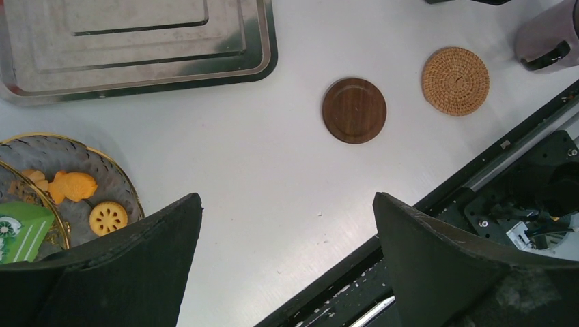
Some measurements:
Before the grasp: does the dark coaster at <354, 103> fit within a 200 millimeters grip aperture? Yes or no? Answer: yes
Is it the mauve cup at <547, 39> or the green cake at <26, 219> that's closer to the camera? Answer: green cake
